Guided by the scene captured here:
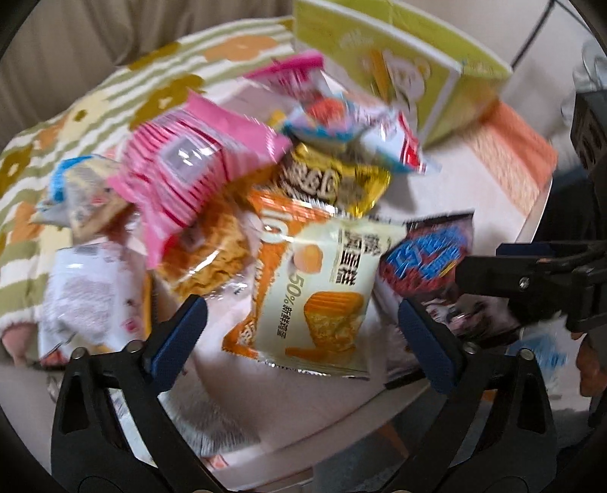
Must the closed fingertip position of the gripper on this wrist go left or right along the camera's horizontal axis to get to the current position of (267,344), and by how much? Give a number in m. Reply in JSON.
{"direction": "left", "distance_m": 0.022}

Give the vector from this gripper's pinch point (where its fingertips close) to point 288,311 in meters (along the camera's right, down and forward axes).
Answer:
(-0.009, 0.011, -0.001)

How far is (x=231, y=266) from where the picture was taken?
165mm

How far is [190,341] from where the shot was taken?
0.288 ft

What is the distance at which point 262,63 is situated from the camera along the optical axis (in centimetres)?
63.5

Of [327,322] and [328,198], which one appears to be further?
[328,198]

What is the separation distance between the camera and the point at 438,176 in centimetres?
24.1

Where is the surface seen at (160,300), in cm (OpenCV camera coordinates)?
(-10.6, 5.0, 14.4)

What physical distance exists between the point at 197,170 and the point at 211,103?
0.078 metres

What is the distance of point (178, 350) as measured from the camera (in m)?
0.077

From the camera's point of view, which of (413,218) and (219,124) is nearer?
(219,124)

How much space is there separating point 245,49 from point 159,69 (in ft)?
1.174

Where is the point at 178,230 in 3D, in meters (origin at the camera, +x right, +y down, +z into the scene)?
(-0.080, -0.001, 0.133)

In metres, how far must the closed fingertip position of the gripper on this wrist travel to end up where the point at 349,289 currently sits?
0.026

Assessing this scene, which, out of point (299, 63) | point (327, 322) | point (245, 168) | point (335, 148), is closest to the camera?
point (327, 322)

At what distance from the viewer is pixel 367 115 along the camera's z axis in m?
0.170

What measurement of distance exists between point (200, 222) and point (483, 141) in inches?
16.21

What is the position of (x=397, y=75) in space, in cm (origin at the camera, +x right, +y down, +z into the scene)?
(10.2, -17.3, 19.9)

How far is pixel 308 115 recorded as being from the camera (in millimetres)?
166

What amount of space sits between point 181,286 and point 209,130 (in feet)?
0.373

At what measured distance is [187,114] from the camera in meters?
0.154

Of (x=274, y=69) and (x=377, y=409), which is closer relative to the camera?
(x=377, y=409)

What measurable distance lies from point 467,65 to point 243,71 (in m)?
0.695

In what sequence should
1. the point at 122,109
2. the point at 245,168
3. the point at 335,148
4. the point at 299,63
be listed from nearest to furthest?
the point at 245,168, the point at 335,148, the point at 299,63, the point at 122,109

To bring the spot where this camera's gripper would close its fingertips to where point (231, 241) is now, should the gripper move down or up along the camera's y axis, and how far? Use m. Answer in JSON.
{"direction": "up", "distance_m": 0.029}

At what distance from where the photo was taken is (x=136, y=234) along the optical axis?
19.1 cm

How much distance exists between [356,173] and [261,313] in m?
0.123
